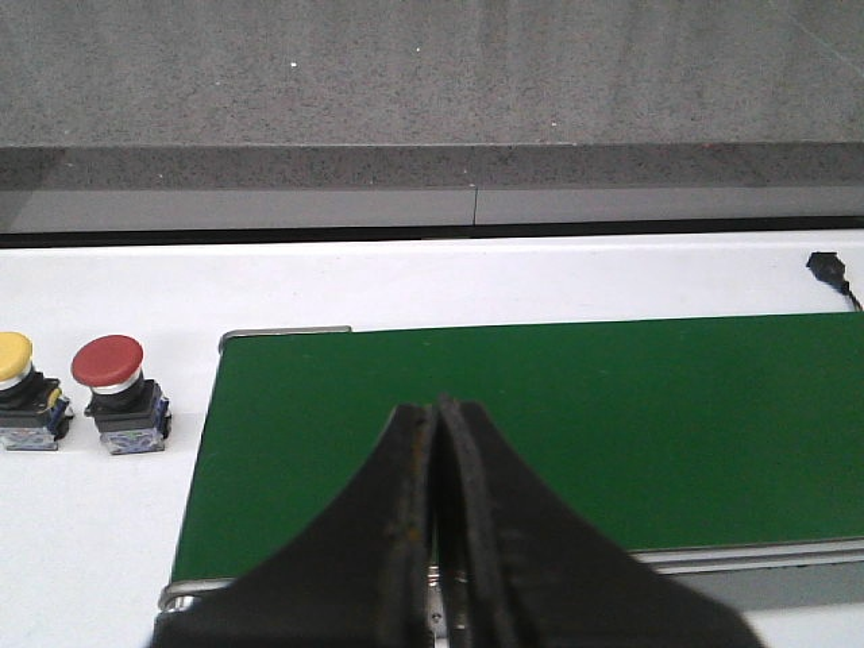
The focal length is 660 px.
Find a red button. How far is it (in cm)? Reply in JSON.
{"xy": [112, 366], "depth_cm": 37.9}
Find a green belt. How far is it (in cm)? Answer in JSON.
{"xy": [540, 432], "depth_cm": 35.5}
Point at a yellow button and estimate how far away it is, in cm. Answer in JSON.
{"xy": [15, 357], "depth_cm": 38.5}
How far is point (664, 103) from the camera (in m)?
0.587
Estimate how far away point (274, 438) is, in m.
0.351
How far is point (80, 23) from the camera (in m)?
0.707
